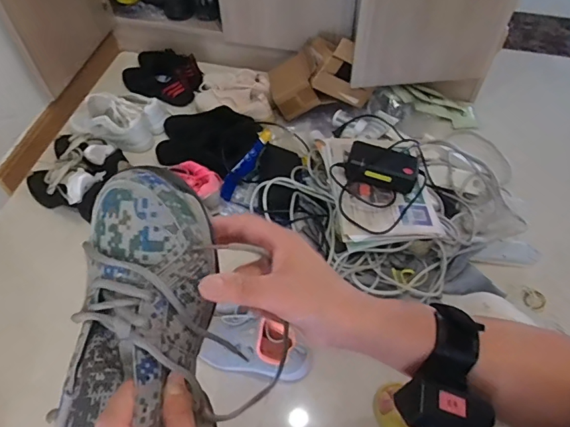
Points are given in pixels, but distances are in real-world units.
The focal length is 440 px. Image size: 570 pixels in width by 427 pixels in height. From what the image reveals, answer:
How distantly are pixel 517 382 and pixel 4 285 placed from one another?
1.008 metres

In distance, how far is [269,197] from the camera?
3.393 feet

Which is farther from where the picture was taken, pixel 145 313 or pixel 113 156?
pixel 113 156

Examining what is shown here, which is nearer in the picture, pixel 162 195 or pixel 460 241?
pixel 162 195

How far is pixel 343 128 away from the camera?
123.9cm

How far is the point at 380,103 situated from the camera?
1.246 metres

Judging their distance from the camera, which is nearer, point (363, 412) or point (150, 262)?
point (150, 262)

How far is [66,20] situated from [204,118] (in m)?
0.466

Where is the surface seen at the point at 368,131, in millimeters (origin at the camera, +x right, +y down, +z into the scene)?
(223, -218, 1176)

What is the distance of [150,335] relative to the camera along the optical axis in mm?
292

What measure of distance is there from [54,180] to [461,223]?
97.3 centimetres

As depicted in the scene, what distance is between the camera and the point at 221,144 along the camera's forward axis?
109.4 cm

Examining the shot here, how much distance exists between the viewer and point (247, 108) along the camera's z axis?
123.2cm

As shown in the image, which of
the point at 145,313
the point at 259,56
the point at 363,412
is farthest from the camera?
the point at 259,56

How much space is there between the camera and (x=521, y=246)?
1.019 metres

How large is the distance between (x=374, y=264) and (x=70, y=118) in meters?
0.969

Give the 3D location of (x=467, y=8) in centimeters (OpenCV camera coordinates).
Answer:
(45.3, -50.8, 109.0)

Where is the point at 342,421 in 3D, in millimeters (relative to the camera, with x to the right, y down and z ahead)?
(110, 397, 844)

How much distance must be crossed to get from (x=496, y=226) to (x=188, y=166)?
0.751 meters

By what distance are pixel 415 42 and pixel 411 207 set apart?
573mm

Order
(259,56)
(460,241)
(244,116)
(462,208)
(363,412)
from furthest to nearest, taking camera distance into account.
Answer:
(259,56) > (244,116) > (462,208) > (460,241) > (363,412)

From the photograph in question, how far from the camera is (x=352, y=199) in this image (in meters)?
0.944

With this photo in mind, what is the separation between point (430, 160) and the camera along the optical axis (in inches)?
43.95
